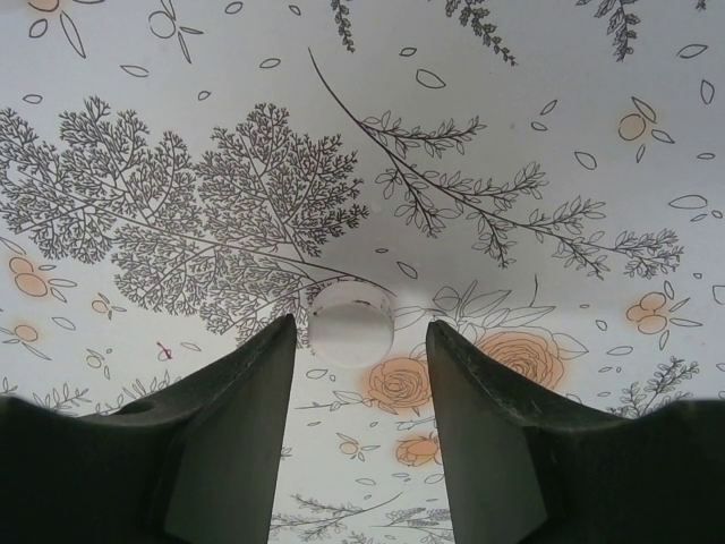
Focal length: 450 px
From the viewpoint of this photo, the cap at column 351, row 323 is 0.14 m away.
The distance from the point at column 642, row 169 to the point at column 228, row 461 is 0.13 m.
The actual distance between the cap at column 351, row 323 and the point at column 27, row 280 is close to 0.12 m.
In this image, the depth of the point at column 237, row 393 is roughly 0.08 m.
The distance between the lens and the point at column 228, row 461 is 0.08 m.
The point at column 606, row 166 appears at a camera distance of 0.13 m.
